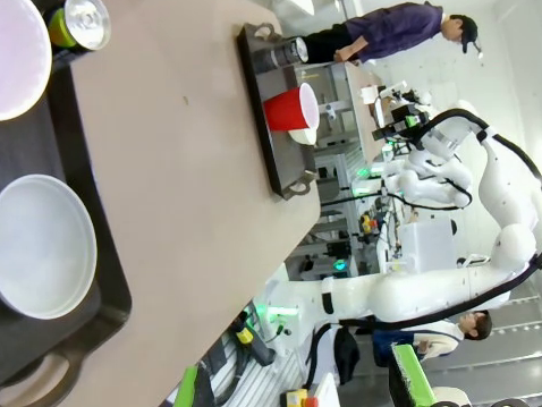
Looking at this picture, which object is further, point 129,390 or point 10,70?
point 129,390

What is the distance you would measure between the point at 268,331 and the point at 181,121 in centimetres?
67.3

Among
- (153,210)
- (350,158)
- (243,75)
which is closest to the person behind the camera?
(153,210)

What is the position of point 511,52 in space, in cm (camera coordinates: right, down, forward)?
(281.6, -178.8, 403.5)

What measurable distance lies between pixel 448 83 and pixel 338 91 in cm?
190.6

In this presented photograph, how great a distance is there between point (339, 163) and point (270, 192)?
2.06 meters

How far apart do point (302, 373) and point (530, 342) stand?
11.229 feet

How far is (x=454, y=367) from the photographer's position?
3.50 metres

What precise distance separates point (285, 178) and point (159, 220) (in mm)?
469

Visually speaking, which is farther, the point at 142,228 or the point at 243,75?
the point at 243,75

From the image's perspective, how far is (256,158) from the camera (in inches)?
39.51

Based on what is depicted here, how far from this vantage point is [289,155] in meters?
1.05

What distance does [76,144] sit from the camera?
398 mm

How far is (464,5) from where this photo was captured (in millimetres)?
4075

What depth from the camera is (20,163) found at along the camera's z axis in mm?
354

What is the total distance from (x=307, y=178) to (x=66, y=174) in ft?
2.67

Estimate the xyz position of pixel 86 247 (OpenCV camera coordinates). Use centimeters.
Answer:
(-17.3, 4.1, 35.9)

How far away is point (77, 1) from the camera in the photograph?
0.33 metres

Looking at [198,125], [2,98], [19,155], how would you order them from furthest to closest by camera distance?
[198,125]
[19,155]
[2,98]

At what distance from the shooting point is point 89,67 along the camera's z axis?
468mm

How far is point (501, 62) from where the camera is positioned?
4066mm

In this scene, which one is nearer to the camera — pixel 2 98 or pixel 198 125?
pixel 2 98

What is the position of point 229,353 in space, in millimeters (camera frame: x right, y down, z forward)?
(-102, 367, 963)
